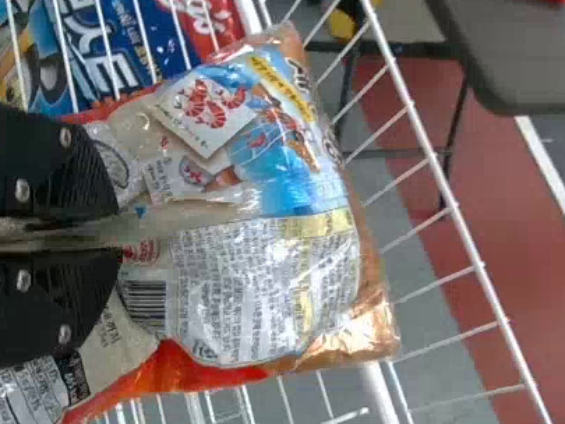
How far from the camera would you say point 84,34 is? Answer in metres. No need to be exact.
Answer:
0.38
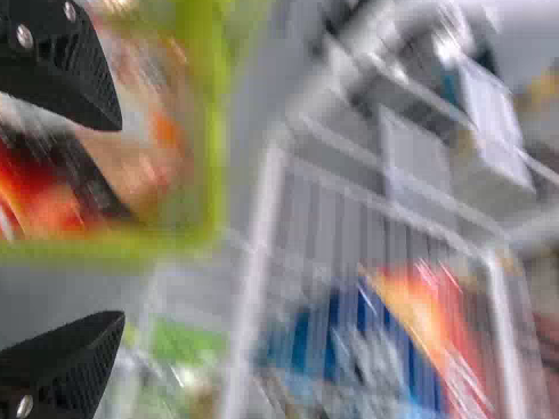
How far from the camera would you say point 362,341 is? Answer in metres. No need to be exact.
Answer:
0.37
